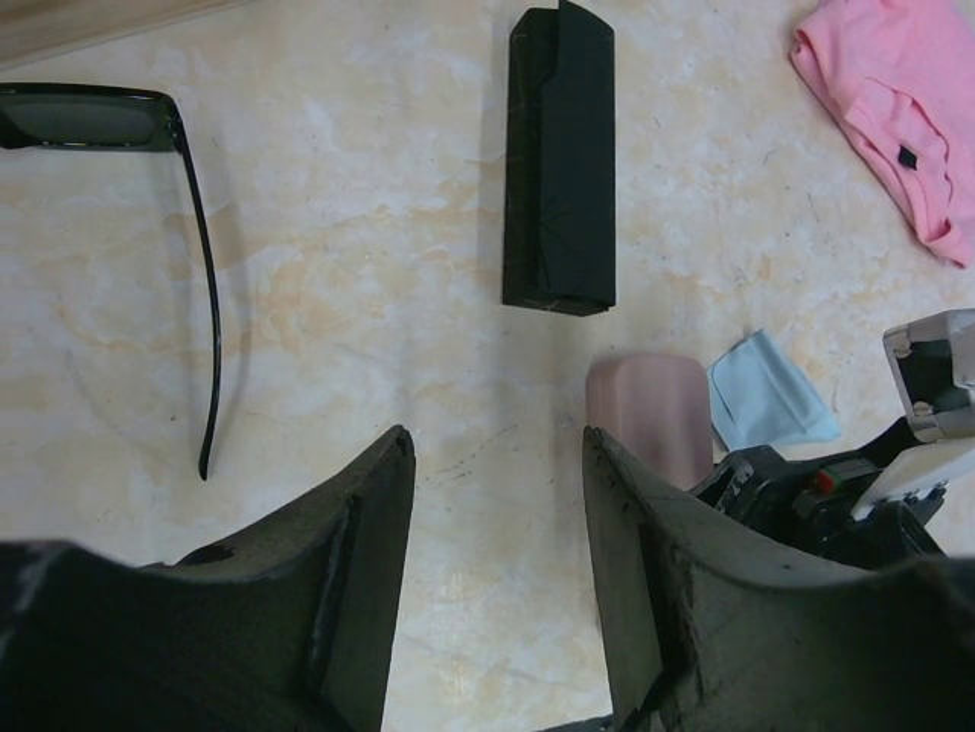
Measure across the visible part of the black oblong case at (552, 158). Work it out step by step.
Physical size: about 5.8 cm
Endpoints: (506, 158), (614, 158)
Size in pixels = 614 - 506 = 108 px
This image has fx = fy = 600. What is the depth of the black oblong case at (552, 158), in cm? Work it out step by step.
Depth = focal length * physical size / size in pixels = 600 * 5.8 / 108 = 32.2 cm
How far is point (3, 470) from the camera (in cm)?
22.7
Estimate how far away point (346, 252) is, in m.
0.291
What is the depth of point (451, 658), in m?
0.297
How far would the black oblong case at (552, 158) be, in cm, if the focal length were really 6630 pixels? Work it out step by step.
Depth = focal length * physical size / size in pixels = 6630 * 5.8 / 108 = 356.1 cm
